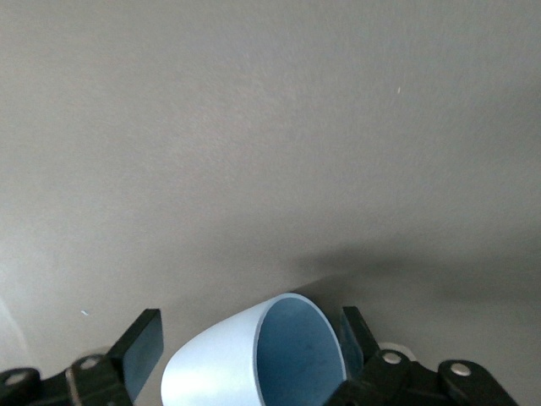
Work out how far left or right the cup is from the claw. Roughly is fine.
Right by 1 cm
In the hand cam, gripper up or down to aim squarely at the cup?
Down
